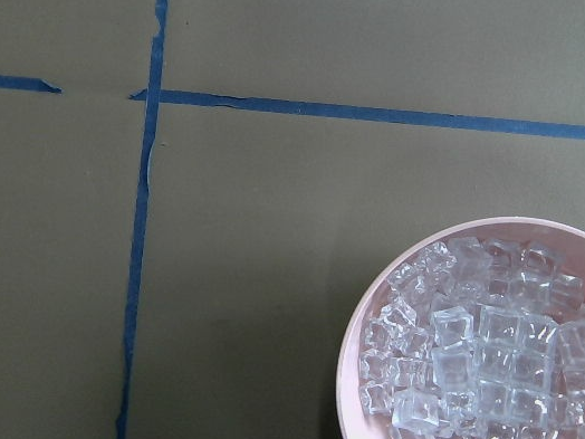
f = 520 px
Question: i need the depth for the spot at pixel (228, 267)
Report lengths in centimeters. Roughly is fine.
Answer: That's 41 centimeters.

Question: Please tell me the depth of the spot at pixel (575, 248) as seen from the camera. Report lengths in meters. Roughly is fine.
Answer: Estimated at 0.31 meters.

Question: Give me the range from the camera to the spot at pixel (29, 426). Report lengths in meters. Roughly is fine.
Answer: Looks like 0.43 meters.

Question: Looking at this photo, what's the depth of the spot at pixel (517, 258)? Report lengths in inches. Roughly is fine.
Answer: Roughly 13 inches.

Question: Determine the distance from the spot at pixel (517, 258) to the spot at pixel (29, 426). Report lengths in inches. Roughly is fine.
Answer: The distance is about 16 inches.

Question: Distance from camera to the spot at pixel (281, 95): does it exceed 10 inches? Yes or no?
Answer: yes

